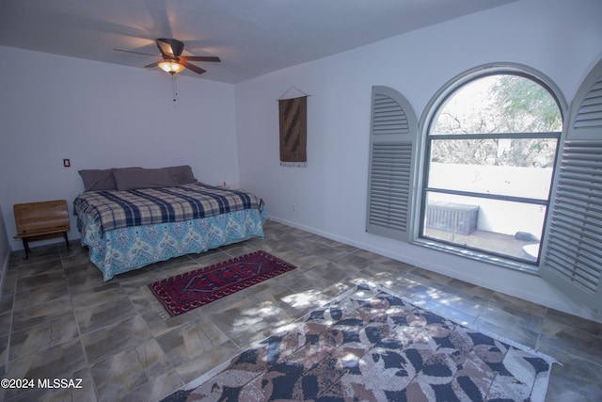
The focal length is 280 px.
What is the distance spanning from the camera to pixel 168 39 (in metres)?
3.11

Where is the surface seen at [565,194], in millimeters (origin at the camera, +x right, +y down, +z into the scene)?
(2090, -52, 2248)

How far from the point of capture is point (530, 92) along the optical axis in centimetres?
256

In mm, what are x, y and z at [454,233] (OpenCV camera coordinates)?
(1754, 365, 3248)

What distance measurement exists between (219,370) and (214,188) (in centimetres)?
298

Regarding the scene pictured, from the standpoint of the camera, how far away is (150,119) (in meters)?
4.74

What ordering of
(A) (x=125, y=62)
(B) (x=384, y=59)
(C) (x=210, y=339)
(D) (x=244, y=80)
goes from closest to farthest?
(C) (x=210, y=339) < (B) (x=384, y=59) < (A) (x=125, y=62) < (D) (x=244, y=80)

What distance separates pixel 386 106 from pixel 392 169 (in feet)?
2.43

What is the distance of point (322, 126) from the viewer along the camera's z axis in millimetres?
4145

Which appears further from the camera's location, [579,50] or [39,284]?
[39,284]

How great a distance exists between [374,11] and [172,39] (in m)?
2.18

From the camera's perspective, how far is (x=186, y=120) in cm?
516

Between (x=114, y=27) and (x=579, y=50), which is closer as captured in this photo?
(x=579, y=50)

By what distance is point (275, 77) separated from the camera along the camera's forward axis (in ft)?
15.5

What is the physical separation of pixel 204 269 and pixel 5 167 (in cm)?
304

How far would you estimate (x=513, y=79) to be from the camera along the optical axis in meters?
2.64

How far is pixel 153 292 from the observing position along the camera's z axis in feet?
8.98

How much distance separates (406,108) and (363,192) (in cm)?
115

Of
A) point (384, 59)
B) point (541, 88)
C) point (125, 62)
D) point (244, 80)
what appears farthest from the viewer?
point (244, 80)

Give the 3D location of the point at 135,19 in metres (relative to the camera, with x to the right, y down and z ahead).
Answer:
(-1.56, -1.72, 2.70)

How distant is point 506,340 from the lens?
6.86 feet

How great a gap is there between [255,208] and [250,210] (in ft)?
0.25

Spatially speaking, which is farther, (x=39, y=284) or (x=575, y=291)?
(x=39, y=284)
